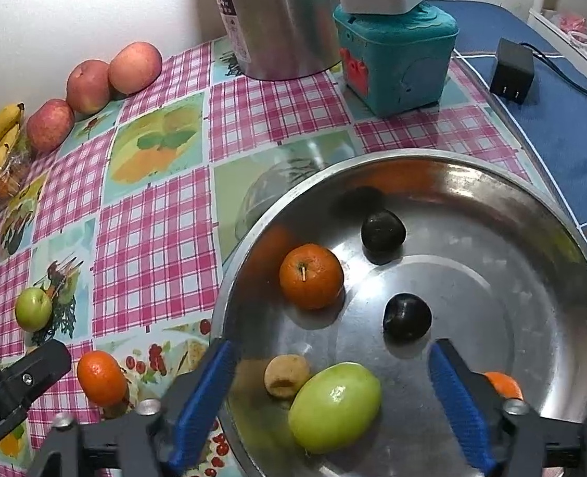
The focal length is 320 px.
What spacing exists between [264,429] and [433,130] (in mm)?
246

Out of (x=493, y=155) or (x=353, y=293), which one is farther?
(x=493, y=155)

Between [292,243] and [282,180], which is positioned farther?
[282,180]

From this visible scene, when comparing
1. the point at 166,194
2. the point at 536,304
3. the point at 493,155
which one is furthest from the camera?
the point at 166,194

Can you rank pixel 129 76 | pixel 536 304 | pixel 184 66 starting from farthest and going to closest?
pixel 184 66
pixel 129 76
pixel 536 304

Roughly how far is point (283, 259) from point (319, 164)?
0.09 m

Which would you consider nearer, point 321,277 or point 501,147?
point 321,277

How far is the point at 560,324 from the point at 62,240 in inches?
16.85

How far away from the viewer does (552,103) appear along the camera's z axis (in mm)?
225

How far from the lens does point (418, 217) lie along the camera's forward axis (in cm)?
19.6

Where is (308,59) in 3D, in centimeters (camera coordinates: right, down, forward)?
(1.1, -17.6, 27.7)

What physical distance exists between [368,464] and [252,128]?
0.866 feet

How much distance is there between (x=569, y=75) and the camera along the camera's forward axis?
24.2 cm

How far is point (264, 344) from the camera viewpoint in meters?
0.18

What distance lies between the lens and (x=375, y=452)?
0.470ft

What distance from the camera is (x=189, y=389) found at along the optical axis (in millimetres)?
78

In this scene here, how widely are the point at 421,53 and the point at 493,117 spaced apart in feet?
0.32

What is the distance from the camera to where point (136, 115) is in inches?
12.84

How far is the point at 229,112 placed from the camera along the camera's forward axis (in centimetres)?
28.4

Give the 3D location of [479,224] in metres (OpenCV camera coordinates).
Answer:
(0.121, -0.011, 0.183)

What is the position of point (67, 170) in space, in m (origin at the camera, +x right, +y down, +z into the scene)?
(-0.281, -0.087, 0.316)

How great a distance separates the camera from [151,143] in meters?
0.29

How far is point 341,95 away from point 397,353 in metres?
0.22
